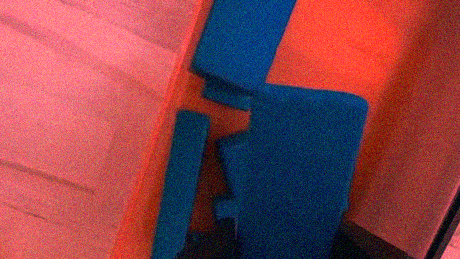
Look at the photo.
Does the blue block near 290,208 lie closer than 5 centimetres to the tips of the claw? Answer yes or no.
yes
